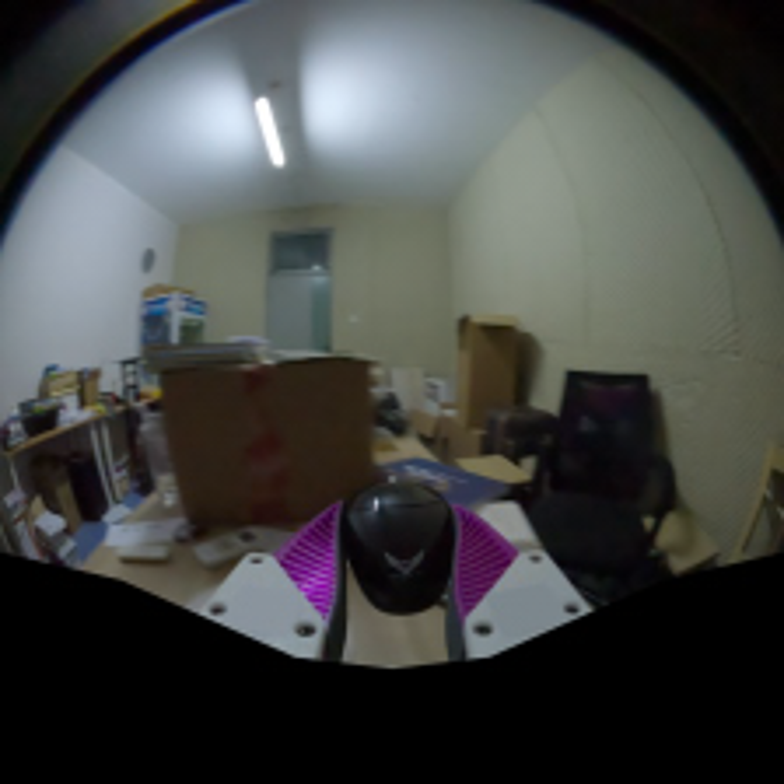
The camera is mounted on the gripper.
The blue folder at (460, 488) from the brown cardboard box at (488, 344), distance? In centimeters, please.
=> 165.5 cm
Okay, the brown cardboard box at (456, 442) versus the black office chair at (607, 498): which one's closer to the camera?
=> the black office chair
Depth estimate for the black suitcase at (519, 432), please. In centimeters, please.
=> 173.0 cm
